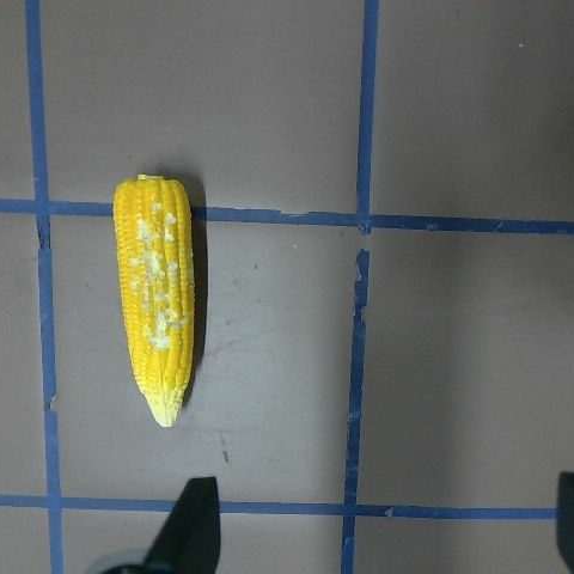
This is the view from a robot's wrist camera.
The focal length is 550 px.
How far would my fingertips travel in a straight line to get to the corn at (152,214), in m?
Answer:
0.271
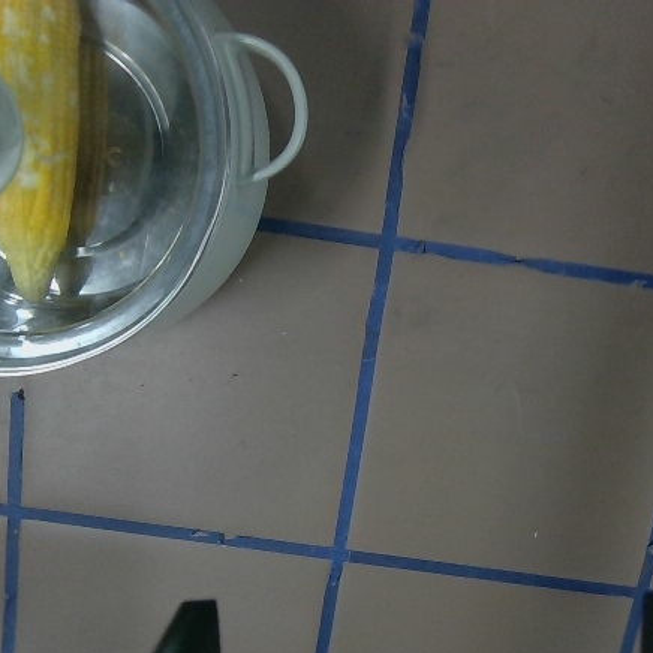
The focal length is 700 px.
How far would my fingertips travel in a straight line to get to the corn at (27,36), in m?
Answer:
0.356
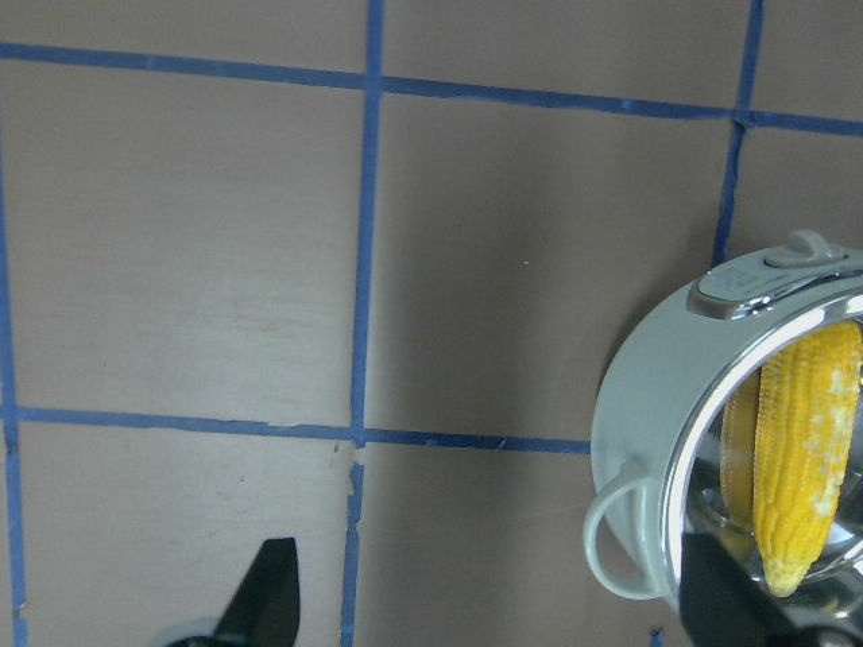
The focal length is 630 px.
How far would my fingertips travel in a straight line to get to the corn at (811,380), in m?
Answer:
0.281
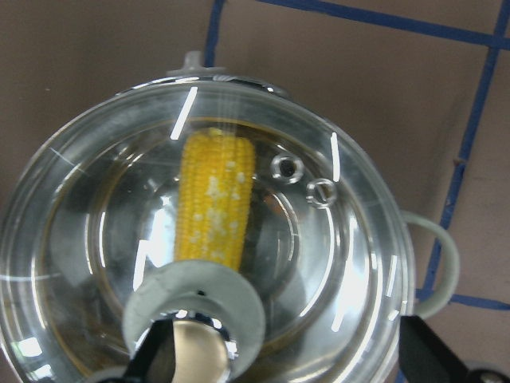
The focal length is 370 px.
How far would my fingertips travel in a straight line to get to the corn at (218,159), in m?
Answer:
0.119
